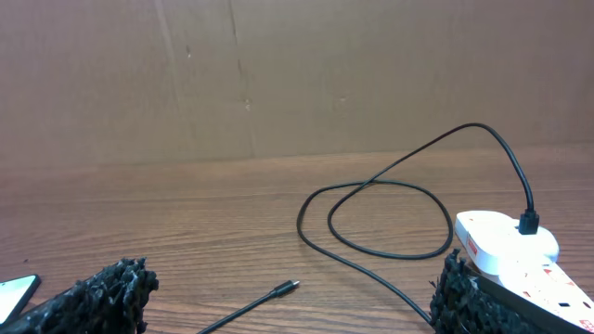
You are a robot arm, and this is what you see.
depth to the spot at column 338, row 308 ... 29.7 centimeters
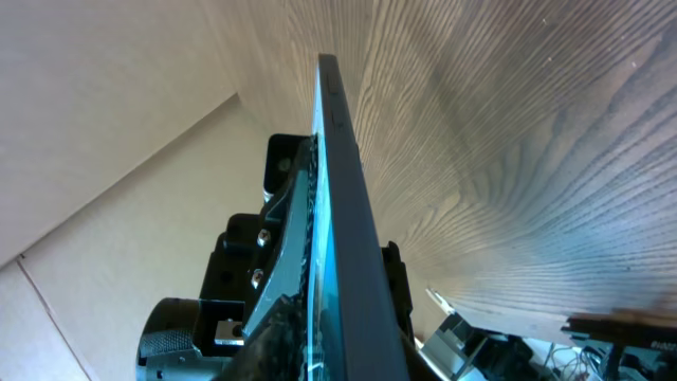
depth to the spot at column 505, row 40 ... 22.2 centimeters
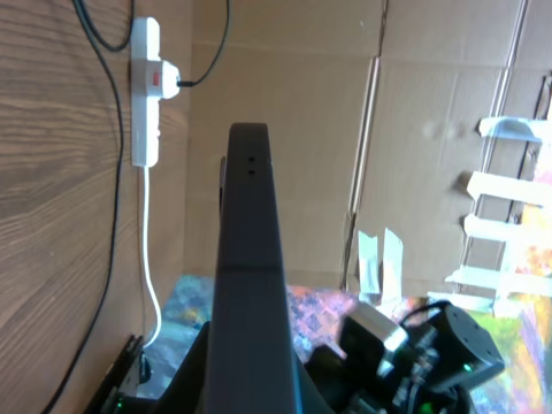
depth to the spot at column 501, row 104 ... 93.0 centimeters
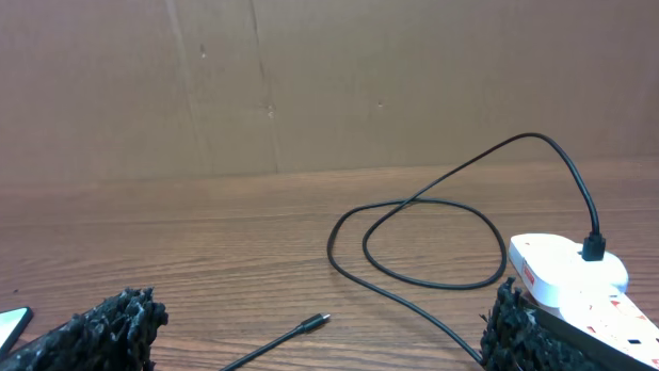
depth to the spot at column 270, row 356 ... 30.0 centimeters
